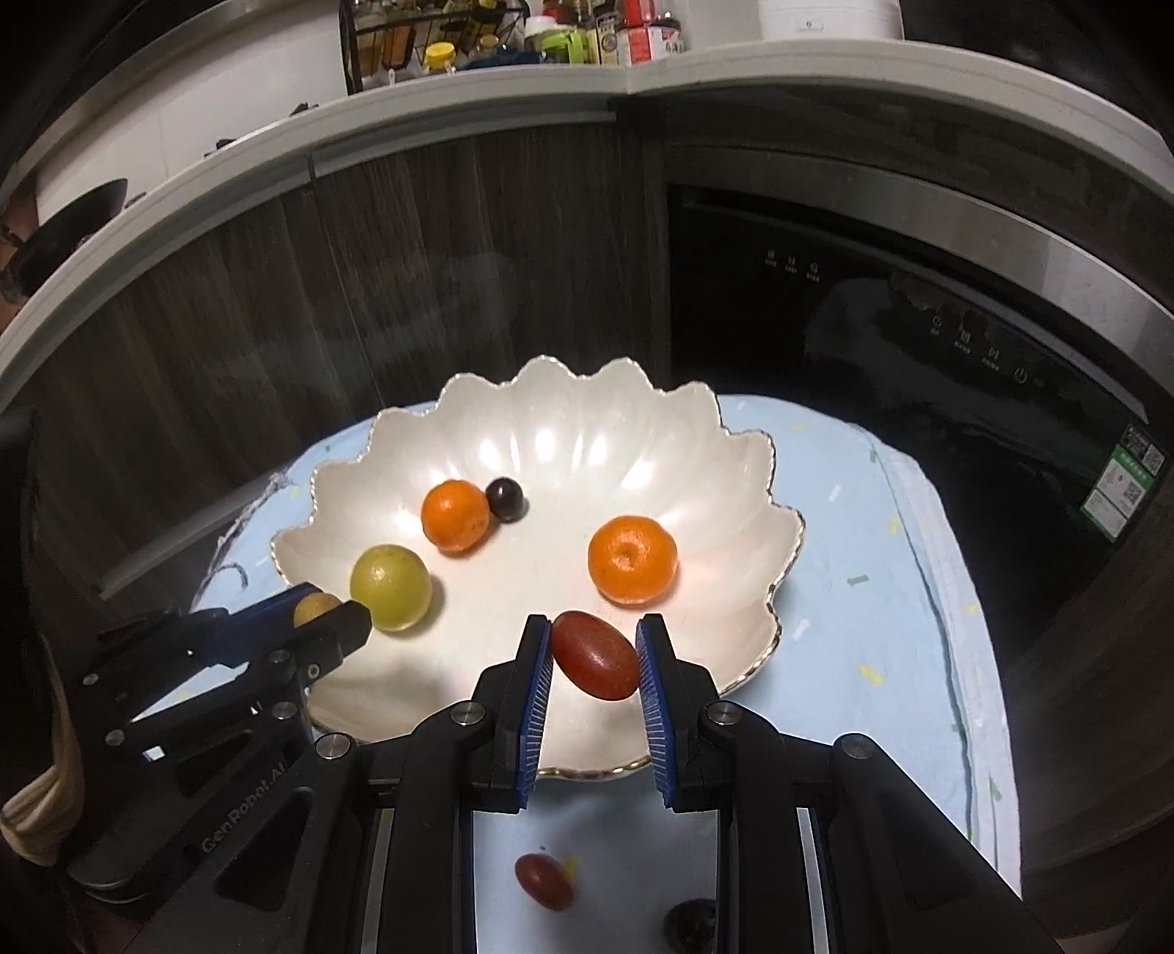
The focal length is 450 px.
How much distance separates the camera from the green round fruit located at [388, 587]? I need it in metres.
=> 0.217 metres
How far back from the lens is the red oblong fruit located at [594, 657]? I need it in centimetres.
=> 10.7 centimetres
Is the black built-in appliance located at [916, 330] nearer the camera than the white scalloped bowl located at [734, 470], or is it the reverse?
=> the white scalloped bowl
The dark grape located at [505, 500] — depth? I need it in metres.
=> 0.283 metres
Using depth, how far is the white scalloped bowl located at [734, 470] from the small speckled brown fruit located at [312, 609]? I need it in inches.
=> 8.6 inches
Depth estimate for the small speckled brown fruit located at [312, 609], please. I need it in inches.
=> 5.6 inches
